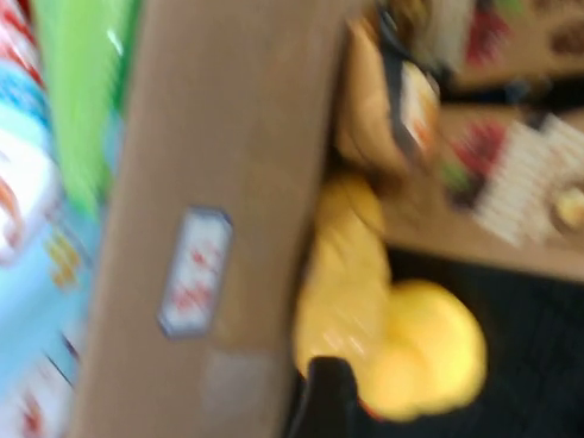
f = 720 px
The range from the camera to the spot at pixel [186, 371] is 24.2 centimeters.
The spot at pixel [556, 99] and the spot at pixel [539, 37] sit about 2.3 centimeters from each other.
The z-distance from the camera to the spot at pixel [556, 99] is 25.9 centimeters.
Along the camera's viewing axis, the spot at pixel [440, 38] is 27.8 centimeters out.
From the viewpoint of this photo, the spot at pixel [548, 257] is 25.7 centimeters away.
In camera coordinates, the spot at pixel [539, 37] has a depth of 26.0 centimeters.
